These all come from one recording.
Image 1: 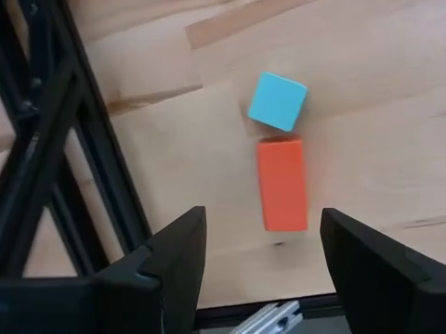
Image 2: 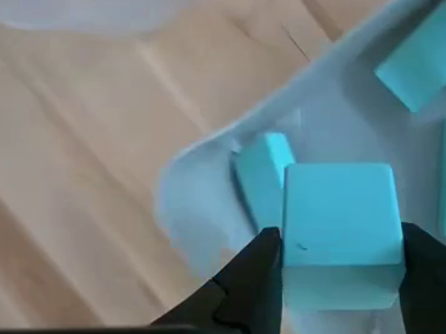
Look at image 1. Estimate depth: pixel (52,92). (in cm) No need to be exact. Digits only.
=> 20
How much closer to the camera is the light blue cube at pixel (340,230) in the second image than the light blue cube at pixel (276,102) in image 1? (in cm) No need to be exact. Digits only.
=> 9
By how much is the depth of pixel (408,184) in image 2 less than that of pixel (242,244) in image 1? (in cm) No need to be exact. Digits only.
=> 4
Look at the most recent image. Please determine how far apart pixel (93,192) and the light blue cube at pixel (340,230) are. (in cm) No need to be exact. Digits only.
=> 20
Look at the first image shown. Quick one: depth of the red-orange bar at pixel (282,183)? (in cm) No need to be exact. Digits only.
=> 20
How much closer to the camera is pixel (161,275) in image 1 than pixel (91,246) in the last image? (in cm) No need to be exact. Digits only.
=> 21
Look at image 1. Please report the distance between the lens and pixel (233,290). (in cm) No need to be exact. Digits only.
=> 26
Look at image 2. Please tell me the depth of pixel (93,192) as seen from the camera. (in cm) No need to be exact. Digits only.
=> 27
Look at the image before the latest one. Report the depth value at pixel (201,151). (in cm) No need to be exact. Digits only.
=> 24
